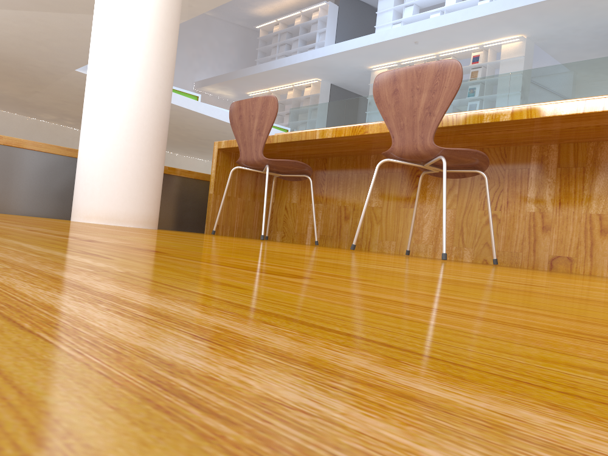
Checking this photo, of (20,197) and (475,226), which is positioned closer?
(475,226)

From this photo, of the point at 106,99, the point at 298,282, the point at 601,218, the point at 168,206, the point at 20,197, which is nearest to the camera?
the point at 298,282

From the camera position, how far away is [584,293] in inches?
17.8

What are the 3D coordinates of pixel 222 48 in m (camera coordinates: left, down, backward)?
(2.49, -5.52, -16.58)

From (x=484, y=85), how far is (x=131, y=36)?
781cm

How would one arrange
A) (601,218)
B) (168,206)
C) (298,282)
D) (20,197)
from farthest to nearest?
(168,206) > (20,197) > (601,218) > (298,282)

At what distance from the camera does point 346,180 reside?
324cm

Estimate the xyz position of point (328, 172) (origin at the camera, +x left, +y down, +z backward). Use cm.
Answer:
(-15, -34, -335)

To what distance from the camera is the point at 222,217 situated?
3.52 metres

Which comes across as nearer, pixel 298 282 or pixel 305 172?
pixel 298 282

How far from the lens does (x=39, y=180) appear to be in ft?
9.77

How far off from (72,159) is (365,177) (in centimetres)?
169

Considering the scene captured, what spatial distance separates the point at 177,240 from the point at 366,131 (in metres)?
1.82

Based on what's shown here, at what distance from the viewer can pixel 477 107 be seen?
9.26 m

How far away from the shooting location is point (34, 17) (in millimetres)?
7229

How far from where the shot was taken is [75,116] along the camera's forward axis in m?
12.4

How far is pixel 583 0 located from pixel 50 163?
845 cm

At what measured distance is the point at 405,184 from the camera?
2.92 meters

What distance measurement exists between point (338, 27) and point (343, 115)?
3.78 metres

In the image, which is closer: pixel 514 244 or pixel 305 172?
pixel 514 244

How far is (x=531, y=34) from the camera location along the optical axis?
979 cm

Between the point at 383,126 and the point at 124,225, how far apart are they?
4.36 ft

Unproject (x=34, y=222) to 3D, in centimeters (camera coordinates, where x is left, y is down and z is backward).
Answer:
(57, -1, -115)
